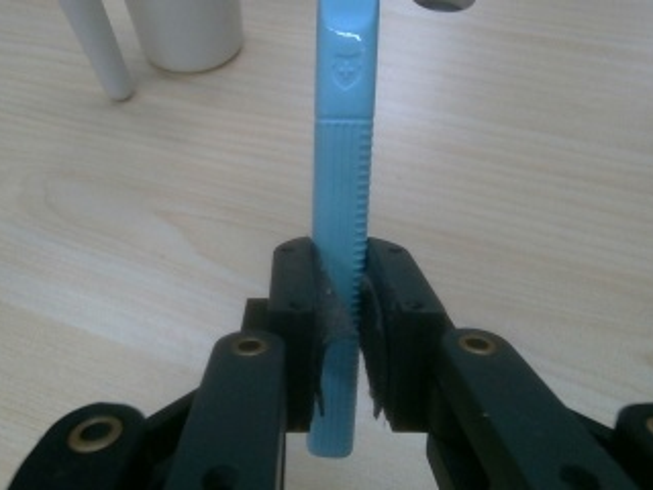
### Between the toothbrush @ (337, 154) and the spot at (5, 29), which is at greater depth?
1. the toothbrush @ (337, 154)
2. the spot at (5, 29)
2. the spot at (5, 29)

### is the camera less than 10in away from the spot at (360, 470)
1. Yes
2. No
1. Yes

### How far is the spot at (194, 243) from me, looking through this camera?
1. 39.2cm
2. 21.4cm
2. 21.4cm

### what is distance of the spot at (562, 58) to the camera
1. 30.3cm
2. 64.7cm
1. 30.3cm

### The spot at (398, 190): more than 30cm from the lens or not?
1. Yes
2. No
2. No

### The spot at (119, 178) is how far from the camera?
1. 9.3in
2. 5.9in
1. 9.3in

